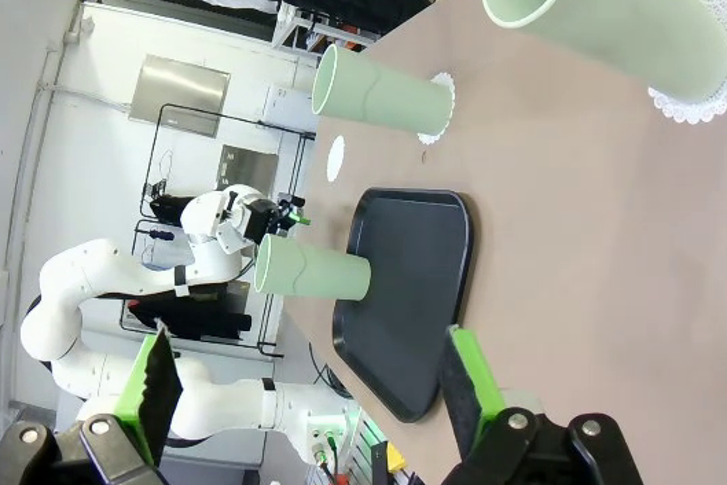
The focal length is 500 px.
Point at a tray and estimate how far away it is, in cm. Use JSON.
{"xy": [406, 300], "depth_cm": 59.7}
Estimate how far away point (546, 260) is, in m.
0.378
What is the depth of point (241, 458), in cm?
430.2
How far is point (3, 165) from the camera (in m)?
3.509
